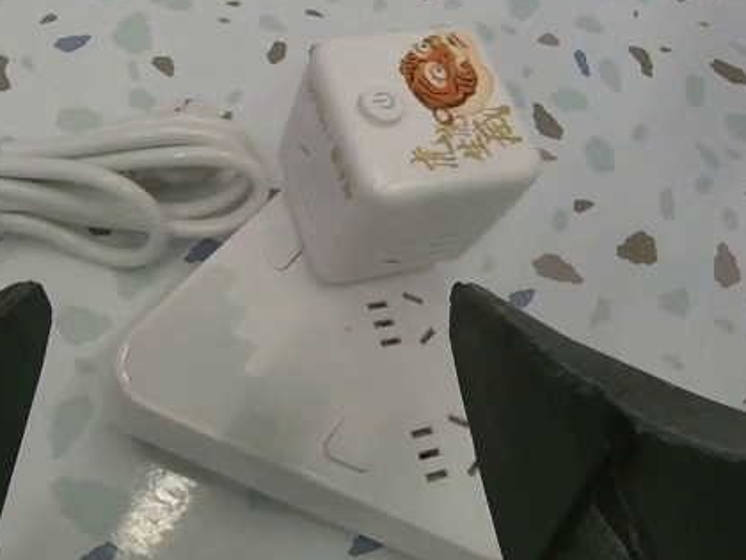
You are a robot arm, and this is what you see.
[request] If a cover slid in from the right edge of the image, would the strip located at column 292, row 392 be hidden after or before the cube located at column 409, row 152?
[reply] after
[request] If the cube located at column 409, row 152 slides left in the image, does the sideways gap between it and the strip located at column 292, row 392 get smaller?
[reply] yes
